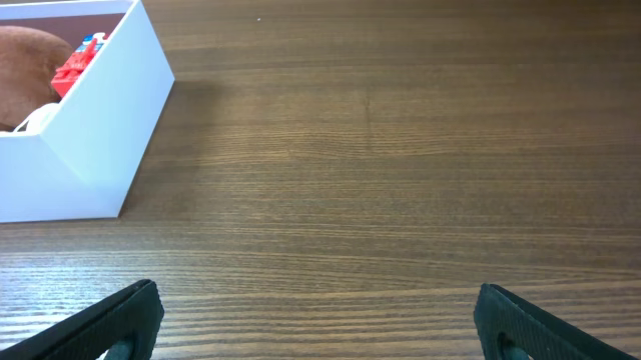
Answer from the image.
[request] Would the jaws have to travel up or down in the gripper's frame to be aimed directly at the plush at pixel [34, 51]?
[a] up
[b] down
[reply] [a] up
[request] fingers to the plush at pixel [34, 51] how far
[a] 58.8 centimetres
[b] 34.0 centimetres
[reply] [b] 34.0 centimetres
